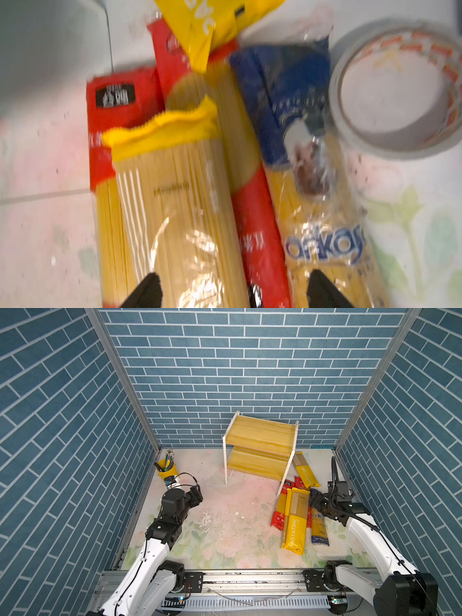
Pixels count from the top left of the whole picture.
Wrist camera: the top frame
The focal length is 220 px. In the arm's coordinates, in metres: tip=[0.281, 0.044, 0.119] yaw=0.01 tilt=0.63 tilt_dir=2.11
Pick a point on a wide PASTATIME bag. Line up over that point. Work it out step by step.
Wide PASTATIME bag: pixel (180, 195)
Spot straight below the gripper: (265, 228)
Offset right in the picture: about -0.051 m
Offset up in the picture: about 0.027 m
Picture right, in the arm's axes = (cos(yaw), sin(yaw)) = (cos(0.01), sin(0.01)) = (1.000, 0.010)
Picture up, in the arm's axes = (-sin(yaw), cos(yaw)) = (-0.010, 1.000)
Move = offset right * picture right + offset up * picture up = -0.051 * (1.000, 0.010) + 0.027 * (-0.010, 1.000) = (-0.051, 0.026) m
Goal = tip + move = (0.281, 0.044) + (-0.051, 0.026) = (0.230, 0.070) m
Length of the move = sqrt((-0.051)^2 + 0.026^2) = 0.057 m
Already lined up (within 0.02 m)? 0.057 >= 0.02, so no
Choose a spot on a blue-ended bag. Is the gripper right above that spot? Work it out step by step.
Blue-ended bag: pixel (286, 93)
Spot straight below the gripper: (265, 228)
Offset right in the picture: about 0.018 m
Offset up in the picture: about 0.097 m
Picture right, in the arm's axes = (cos(yaw), sin(yaw)) = (cos(0.01), sin(0.01)) = (1.000, 0.010)
Picture up, in the arm's axes = (-sin(yaw), cos(yaw)) = (-0.010, 1.000)
Move = offset right * picture right + offset up * picture up = 0.018 * (1.000, 0.010) + 0.097 * (-0.010, 1.000) = (0.017, 0.097) m
Goal = tip + move = (0.281, 0.044) + (0.017, 0.097) = (0.298, 0.141) m
Length of the move = sqrt(0.017^2 + 0.097^2) = 0.098 m
Lined up (within 0.02 m)? 0.098 >= 0.02, so no
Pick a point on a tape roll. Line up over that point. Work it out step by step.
Tape roll: pixel (402, 150)
Spot straight below the gripper: (265, 228)
Offset right in the picture: about 0.095 m
Offset up in the picture: about 0.057 m
Picture right, in the arm's axes = (cos(yaw), sin(yaw)) = (cos(0.01), sin(0.01)) = (1.000, 0.010)
Picture up, in the arm's axes = (-sin(yaw), cos(yaw)) = (-0.010, 1.000)
Move = offset right * picture right + offset up * picture up = 0.095 * (1.000, 0.010) + 0.057 * (-0.010, 1.000) = (0.094, 0.058) m
Goal = tip + move = (0.281, 0.044) + (0.094, 0.058) = (0.375, 0.102) m
Length of the move = sqrt(0.094^2 + 0.058^2) = 0.110 m
Already lined up (within 0.02 m)? 0.110 >= 0.02, so no
